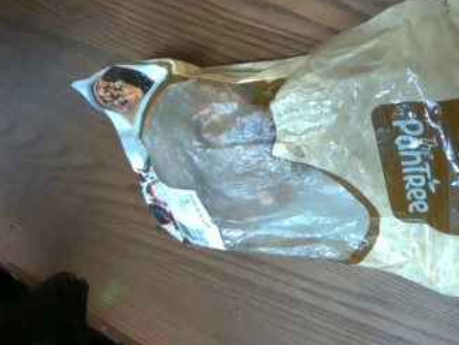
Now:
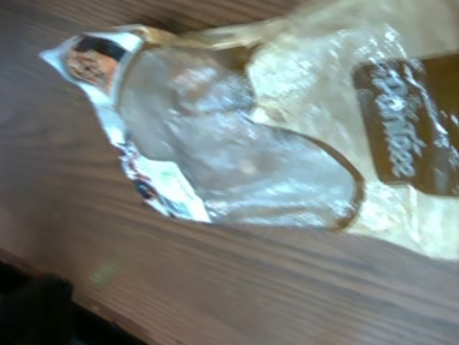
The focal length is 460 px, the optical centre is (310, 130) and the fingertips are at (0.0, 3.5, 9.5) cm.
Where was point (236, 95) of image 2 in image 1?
[259, 130]
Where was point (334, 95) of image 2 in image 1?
[353, 133]
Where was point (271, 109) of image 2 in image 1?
[292, 144]
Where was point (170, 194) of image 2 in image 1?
[187, 221]
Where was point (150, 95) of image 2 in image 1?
[174, 125]
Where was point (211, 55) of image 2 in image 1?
[235, 90]
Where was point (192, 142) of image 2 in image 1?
[213, 172]
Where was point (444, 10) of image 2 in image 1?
out of view
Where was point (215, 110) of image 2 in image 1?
[236, 143]
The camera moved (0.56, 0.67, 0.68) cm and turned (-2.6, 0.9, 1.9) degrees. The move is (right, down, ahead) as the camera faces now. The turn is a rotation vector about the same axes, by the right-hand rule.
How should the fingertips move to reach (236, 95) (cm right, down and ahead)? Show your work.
Same point in image 1: (259, 130)
Lens distortion: small
With the camera's turn undone = (259, 130) rotated by (2.6, -0.9, -1.9) degrees = (251, 111)
Shift in y = 111 - 95 = 16 px
Pixels from centre = 111 - 130 = -19 px
Depth = (focal length * move down - pixels from centre * move ahead) / shift = (460 * 0.67 - (-19) * 0.68) / 16 = (308.2 - (-12.92)) / 16 = 321.12 / 16 = 20.1 cm
Right of the camera = (x - centre x) * depth / focal length = (236 - 310) * 20.1 / 460 = -3.2 cm
Down from the camera = (y - centre y) * depth / focal length = (95 - 130) * 20.1 / 460 = -1.5 cm
From the fingertips = (right, down, depth) - fingertips = (-3.2, -1.5, 20.1) - (0.0, 3.5, 9.5) = (-3.2, -5.0, 10.6) cm
Would the fingertips close on that exact spot? no
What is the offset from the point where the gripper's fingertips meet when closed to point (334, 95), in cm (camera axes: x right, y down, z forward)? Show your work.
Same point in image 1: (353, 133)
Lens distortion: small
With the camera's turn undone = (353, 133) rotated by (2.6, -0.9, -1.9) degrees = (345, 111)
Shift in y = 111 - 95 = 16 px
Pixels from centre = 111 - 130 = -19 px
Depth = (focal length * move down - pixels from centre * move ahead) / shift = (460 * 0.67 - (-19) * 0.68) / 16 = (308.2 - (-12.92)) / 16 = 321.12 / 16 = 20.1 cm
Right of the camera = (x - centre x) * depth / focal length = (334 - 310) * 20.1 / 460 = 1.0 cm
Down from the camera = (y - centre y) * depth / focal length = (95 - 130) * 20.1 / 460 = -1.5 cm
From the fingertips = (right, down, depth) - fingertips = (1.0, -1.5, 20.1) - (0.0, 3.5, 9.5) = (1.0, -5.0, 10.6) cm
Would the fingertips close on that exact spot? no
